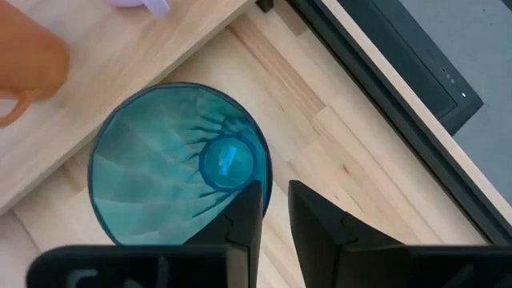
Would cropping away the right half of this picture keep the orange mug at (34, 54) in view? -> Yes
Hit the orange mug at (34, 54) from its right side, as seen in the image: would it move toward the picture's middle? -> No
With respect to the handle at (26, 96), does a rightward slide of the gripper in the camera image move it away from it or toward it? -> Away from it
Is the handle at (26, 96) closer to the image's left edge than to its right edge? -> Yes
